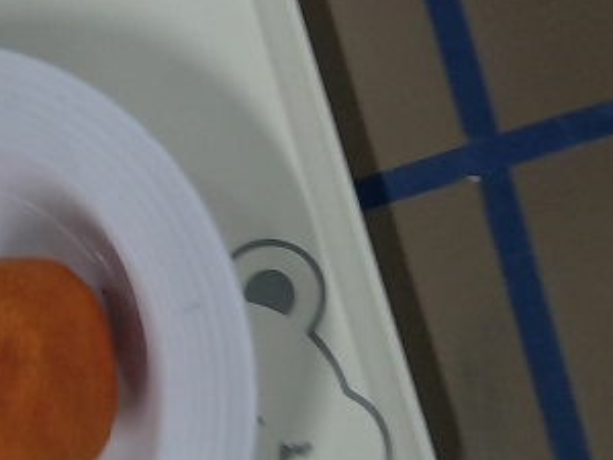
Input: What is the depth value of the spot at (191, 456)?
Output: Looks like 28.1cm.
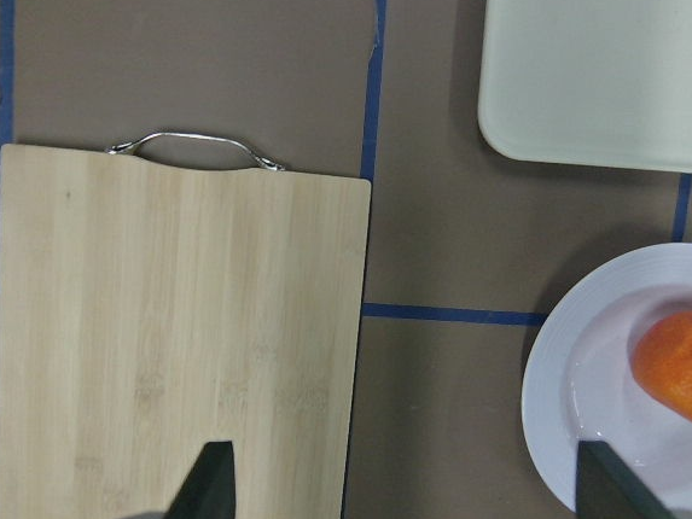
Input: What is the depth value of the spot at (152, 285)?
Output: Looks like 38.2cm.
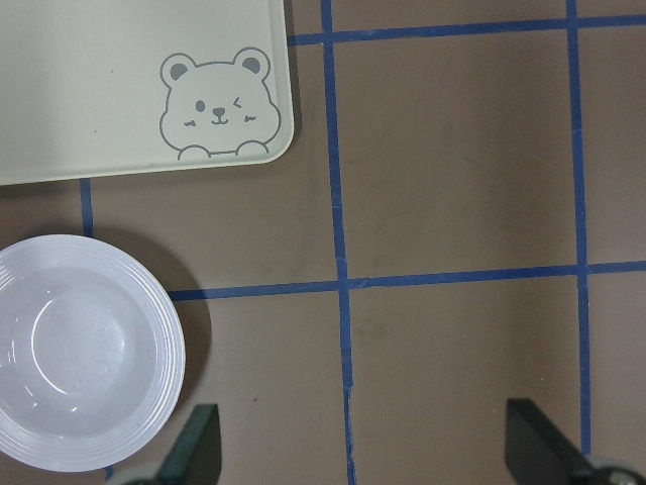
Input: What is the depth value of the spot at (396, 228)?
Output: Looks like 46.4cm.
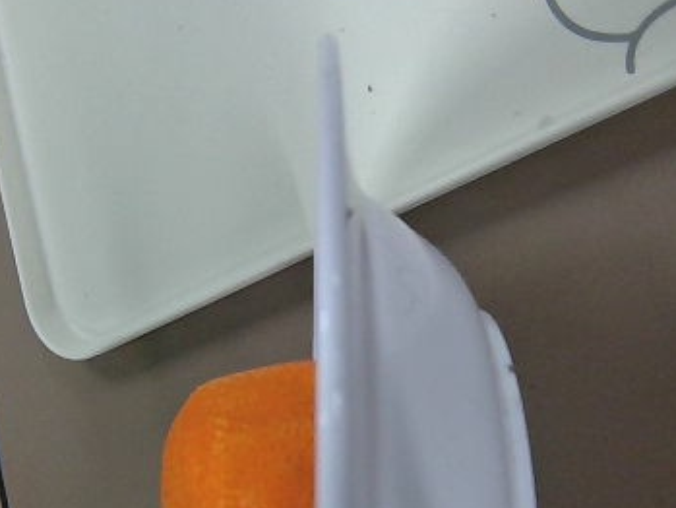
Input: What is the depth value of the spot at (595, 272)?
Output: Looks like 25.1cm.
